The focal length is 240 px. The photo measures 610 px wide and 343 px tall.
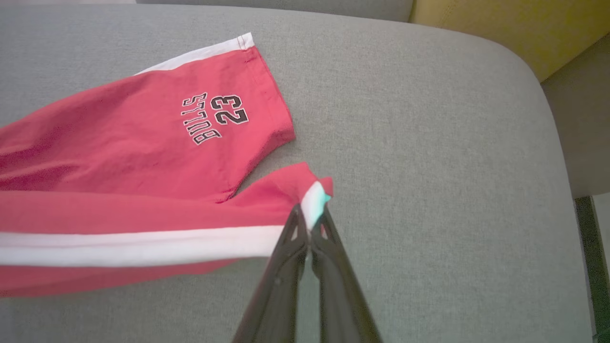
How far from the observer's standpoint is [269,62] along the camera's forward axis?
0.930ft

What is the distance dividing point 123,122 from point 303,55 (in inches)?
8.50

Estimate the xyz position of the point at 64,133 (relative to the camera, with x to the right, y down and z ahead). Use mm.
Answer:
(-238, -57, 222)

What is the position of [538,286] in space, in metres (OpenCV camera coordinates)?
(0.236, 0.097, 0.226)

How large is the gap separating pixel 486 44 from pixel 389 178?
279 mm

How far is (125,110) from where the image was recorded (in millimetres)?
243

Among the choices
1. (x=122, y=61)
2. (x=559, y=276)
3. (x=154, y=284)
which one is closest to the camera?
(x=154, y=284)

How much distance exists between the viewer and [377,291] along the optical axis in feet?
0.701

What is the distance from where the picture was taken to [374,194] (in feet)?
0.774

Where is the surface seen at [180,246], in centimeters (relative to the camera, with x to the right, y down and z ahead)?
(-6.5, 2.9, 12.1)

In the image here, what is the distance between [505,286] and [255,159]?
27.5cm

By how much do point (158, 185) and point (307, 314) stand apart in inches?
7.03

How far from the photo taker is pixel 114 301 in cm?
20.5

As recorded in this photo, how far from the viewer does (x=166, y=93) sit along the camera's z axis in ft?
0.836

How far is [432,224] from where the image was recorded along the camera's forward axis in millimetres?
231

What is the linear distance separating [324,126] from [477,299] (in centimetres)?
22.7

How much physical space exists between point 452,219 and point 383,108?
140 mm

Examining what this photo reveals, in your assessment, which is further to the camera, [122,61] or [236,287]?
[122,61]

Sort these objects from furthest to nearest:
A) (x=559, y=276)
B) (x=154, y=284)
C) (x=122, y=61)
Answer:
(x=122, y=61) > (x=559, y=276) > (x=154, y=284)

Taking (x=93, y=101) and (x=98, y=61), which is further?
(x=98, y=61)

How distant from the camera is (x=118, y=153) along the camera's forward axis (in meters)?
0.223

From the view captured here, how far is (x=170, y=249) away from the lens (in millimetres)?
121

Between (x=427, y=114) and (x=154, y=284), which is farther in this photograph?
(x=427, y=114)
